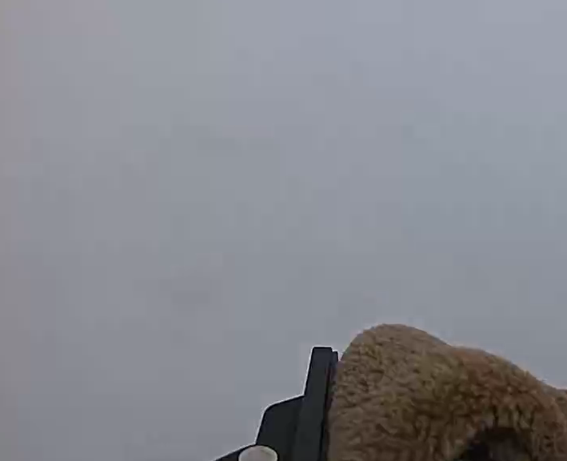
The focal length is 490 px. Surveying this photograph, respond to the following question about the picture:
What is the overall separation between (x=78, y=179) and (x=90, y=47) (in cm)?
18.6

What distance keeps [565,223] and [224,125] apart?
0.527 meters

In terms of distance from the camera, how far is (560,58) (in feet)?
2.117

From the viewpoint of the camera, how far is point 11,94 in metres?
0.640

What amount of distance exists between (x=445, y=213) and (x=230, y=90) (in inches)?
13.32

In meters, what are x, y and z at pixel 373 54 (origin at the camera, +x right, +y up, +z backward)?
(0.119, 0.241, -0.639)

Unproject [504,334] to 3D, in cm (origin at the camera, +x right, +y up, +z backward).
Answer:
(33.0, -15.8, -68.3)

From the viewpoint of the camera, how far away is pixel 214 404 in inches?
26.89

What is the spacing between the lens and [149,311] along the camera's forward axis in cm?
67.0

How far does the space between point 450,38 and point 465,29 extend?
30mm

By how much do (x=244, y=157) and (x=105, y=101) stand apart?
21.5 centimetres

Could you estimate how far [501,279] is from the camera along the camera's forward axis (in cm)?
67.4

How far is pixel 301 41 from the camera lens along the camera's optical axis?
0.636 m

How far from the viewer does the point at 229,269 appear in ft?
2.178

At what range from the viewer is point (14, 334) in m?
0.674

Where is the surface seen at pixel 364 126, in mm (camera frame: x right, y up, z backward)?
(107, 139, -649)

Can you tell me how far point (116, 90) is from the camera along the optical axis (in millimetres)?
640

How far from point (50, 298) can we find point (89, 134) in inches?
9.53
